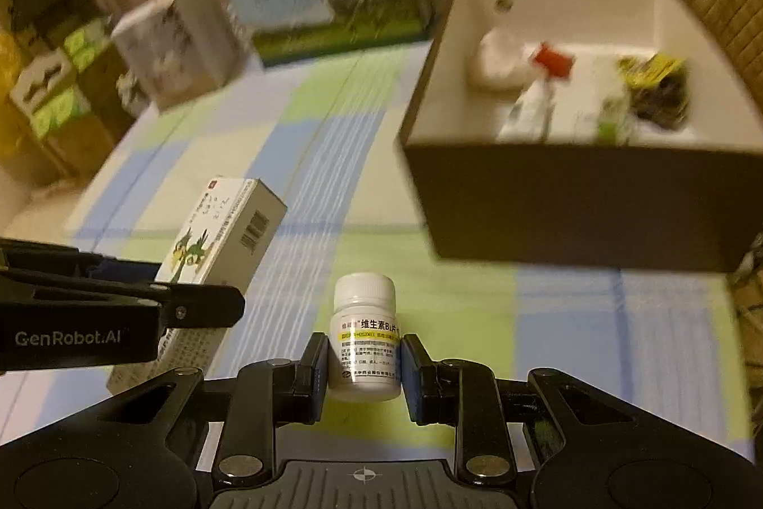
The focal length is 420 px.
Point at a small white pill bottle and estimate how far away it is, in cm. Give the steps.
Position in the image: (363, 373)
Edge pixels: (330, 338), (400, 336)
Apparent size = sqrt((400 - 330)**2 + (338 - 336)**2) = 70 px
Real size ~ 2.3 cm
Depth = focal length * real size / apparent size = 420 * 2.3 / 70 = 13.8 cm
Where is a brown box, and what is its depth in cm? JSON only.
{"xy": [685, 200], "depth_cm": 19.2}
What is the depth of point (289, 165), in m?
0.453
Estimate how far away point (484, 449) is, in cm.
6.2
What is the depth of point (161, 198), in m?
0.502
